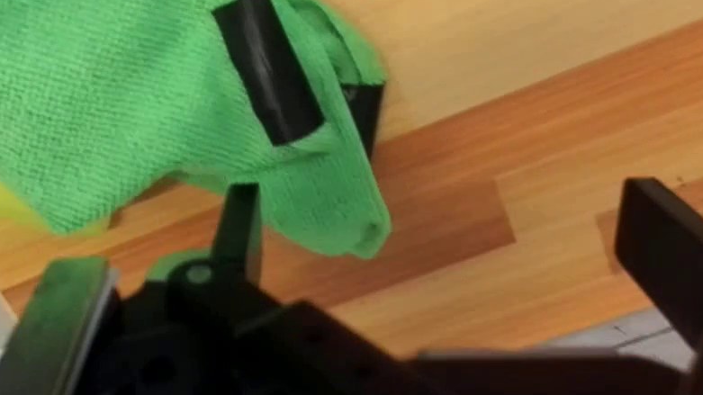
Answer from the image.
1. Report the longest visible dimension of the black strip @ (261, 51). (in centimetres)
4.7 cm
2. With the gripper opened to 3.5 cm, will the black strip @ (261, 51) fit between the fingers? Return a boolean.
True
3. what depth is the black strip @ (261, 51) at
(in centimetres)
20.5 cm
